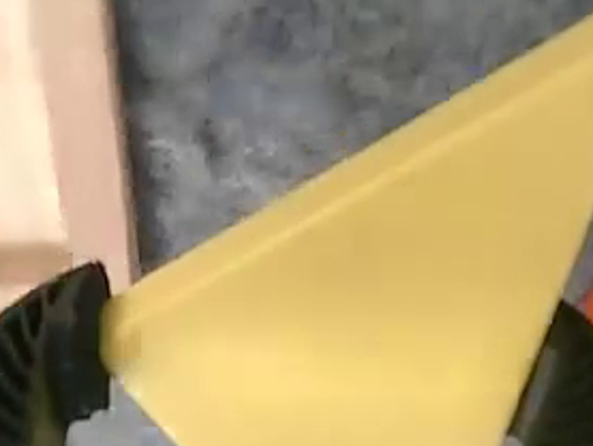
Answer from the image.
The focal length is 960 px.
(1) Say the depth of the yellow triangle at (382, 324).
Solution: The yellow triangle at (382, 324) sits about 114 mm away.
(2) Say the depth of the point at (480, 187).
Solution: The point at (480, 187) sits about 104 mm away.
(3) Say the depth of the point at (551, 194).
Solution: The point at (551, 194) sits about 105 mm away.
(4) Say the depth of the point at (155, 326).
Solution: The point at (155, 326) sits about 115 mm away.
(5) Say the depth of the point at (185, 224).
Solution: The point at (185, 224) sits about 164 mm away.
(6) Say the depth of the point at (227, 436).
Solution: The point at (227, 436) sits about 124 mm away.
